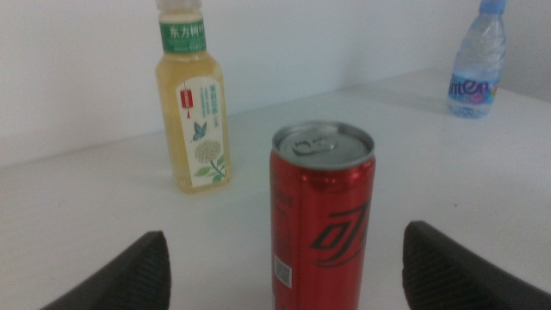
In the photo, the red can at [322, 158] is found to the right of the gripper.
The TCP must translate sideways to align with the bottle at [190, 82], by 8.4 centimeters left.
The vertical component of the bottle at [190, 82]'s offset from the gripper axis, in the wrist image, is 0.4 centimeters up.
Moving straight along its axis, the tool tip reaches the level of the red can after 8.0 centimeters.
The axial distance from the jaws to the bottle at [190, 82] is 26.9 centimeters.
